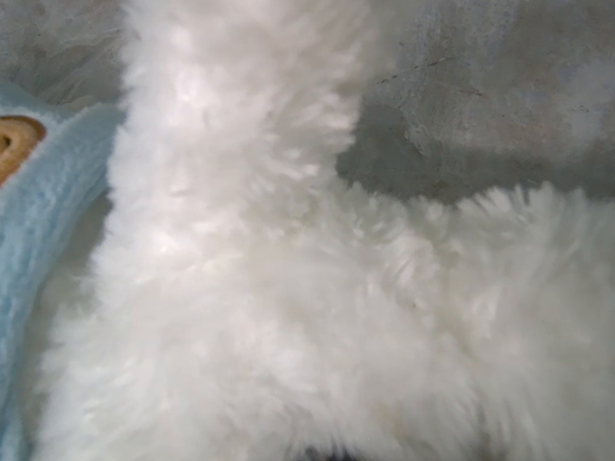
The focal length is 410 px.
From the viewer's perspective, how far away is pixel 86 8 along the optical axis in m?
0.27

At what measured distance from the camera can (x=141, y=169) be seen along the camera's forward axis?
83 mm

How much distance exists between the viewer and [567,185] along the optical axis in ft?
0.44

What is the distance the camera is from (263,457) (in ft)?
0.27

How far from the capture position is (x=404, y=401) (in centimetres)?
8.4

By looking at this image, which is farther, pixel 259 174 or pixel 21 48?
pixel 21 48

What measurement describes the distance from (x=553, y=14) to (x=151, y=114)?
0.15 meters

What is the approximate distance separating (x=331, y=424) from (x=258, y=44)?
0.07 metres

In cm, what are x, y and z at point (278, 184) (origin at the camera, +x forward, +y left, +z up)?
(8.0, 0.5, 0.8)

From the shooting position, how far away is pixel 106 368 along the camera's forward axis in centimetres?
8.9

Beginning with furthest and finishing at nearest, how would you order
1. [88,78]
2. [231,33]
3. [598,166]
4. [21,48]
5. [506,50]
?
1. [21,48]
2. [88,78]
3. [506,50]
4. [598,166]
5. [231,33]

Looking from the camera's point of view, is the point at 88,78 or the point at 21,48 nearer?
the point at 88,78

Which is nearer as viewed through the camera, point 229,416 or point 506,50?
point 229,416

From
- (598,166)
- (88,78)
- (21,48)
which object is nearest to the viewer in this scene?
(598,166)

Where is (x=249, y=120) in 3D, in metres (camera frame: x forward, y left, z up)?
(0.074, 0.010, 0.018)

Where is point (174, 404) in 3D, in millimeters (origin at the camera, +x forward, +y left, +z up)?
(84, 27, -33)

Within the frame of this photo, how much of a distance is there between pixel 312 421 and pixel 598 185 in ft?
0.38

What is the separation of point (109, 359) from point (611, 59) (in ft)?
0.58

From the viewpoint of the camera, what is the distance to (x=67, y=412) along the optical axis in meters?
0.09

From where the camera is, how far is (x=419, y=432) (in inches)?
3.31

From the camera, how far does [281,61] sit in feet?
0.23

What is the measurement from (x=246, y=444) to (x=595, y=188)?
12.7 cm
